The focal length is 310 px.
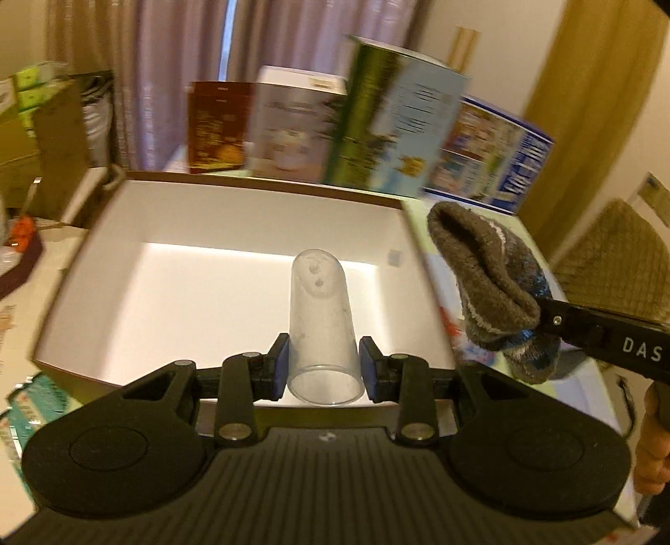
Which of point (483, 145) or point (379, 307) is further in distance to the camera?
point (483, 145)

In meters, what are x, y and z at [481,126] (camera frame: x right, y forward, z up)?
(0.310, 0.527, 0.280)

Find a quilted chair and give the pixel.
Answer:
(620,260)

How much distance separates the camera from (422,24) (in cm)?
103.1

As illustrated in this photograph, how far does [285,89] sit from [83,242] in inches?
14.26

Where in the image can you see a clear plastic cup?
(320,323)

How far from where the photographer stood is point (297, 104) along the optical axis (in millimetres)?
450

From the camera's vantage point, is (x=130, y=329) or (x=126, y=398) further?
(x=130, y=329)

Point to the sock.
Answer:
[486,285]

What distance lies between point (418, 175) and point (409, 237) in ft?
0.917

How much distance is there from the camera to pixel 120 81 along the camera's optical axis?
1.007m

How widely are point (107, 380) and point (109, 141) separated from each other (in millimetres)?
1449

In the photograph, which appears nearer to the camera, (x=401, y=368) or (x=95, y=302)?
(x=401, y=368)

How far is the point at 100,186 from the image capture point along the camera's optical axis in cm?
103.1

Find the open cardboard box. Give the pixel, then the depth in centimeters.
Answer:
[235, 294], 37.0 centimeters

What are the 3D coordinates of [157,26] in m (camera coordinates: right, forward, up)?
(-0.741, 0.904, 1.047)

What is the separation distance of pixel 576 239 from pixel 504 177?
531mm

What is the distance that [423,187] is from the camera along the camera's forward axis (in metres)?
0.639

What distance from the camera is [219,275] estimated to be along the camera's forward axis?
38.2 centimetres

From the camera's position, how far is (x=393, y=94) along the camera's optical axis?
17.45 inches

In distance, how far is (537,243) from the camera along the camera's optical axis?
93.6 centimetres
